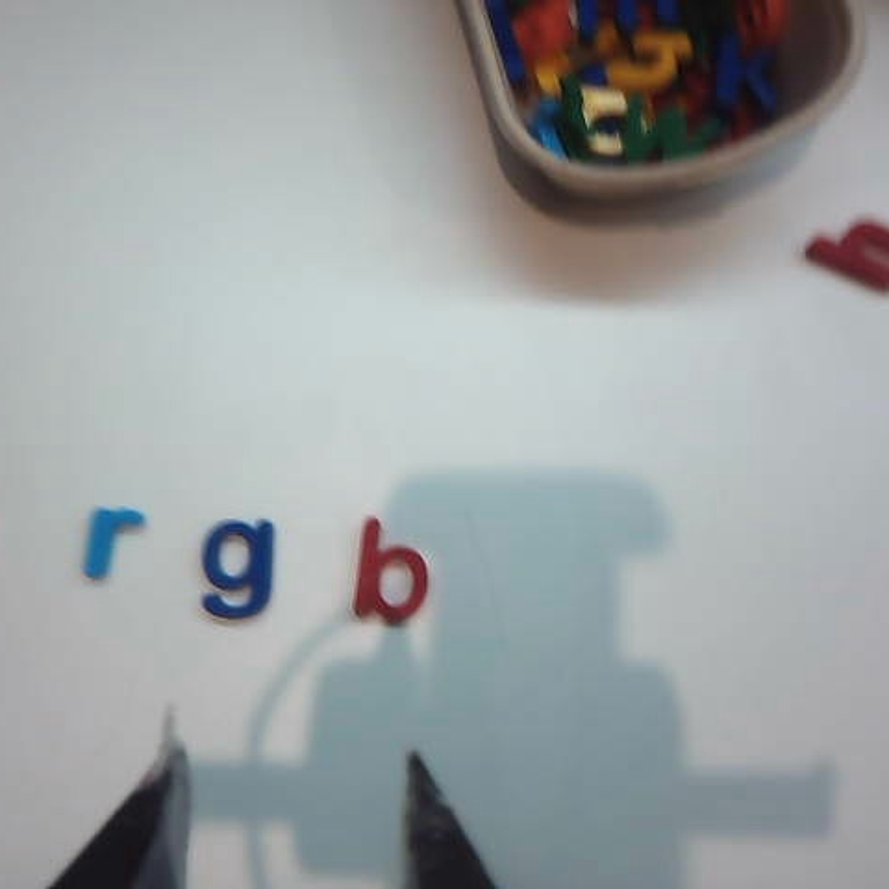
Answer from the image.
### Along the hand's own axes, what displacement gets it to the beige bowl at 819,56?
147 millimeters right, 46 millimeters up and 235 millimeters forward

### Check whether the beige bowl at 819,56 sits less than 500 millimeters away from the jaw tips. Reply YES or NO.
YES

